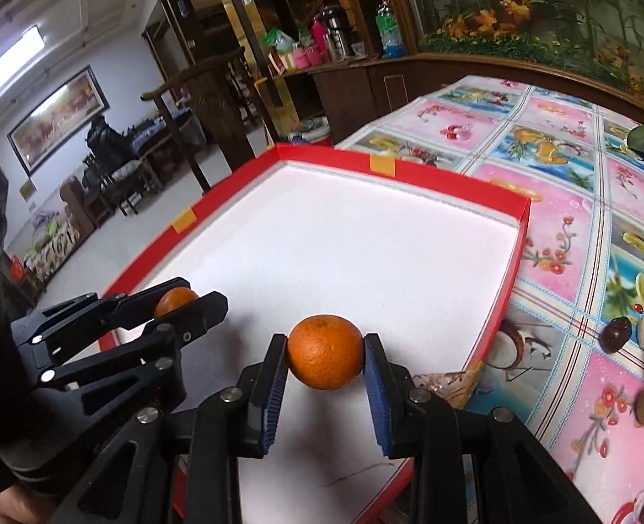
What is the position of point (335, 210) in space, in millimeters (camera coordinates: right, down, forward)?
(11, -42, 228)

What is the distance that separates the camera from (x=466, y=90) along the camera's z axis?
0.40 m

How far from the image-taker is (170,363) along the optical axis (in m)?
0.09

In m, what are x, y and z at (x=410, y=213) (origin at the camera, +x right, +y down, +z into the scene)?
(0.067, -0.037, 0.205)

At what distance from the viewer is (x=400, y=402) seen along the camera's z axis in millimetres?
74

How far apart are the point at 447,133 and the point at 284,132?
2.01 m

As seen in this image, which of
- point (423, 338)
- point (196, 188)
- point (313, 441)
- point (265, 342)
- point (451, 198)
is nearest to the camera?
point (313, 441)

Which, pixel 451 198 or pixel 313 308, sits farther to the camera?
pixel 451 198

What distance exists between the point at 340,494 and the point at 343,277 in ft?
0.41

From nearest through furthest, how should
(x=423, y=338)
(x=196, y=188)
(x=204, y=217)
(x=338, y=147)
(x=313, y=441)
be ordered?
1. (x=313, y=441)
2. (x=423, y=338)
3. (x=204, y=217)
4. (x=338, y=147)
5. (x=196, y=188)

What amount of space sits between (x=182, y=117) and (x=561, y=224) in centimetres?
394.4

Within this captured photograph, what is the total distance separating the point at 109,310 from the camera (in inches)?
5.03

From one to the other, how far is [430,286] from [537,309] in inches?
2.78

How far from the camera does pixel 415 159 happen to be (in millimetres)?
271

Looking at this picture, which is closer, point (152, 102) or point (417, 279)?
point (417, 279)

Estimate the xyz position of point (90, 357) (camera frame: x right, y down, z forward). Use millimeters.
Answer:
(-94, 38, 80)

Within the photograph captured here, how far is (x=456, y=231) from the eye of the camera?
18.2 centimetres

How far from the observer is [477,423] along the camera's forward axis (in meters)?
0.06

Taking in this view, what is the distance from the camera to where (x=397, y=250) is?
183mm

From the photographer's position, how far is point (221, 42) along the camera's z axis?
3.00 metres

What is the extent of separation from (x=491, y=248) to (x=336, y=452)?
0.15m

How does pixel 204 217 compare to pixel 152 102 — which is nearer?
pixel 204 217

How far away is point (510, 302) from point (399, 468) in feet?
0.36
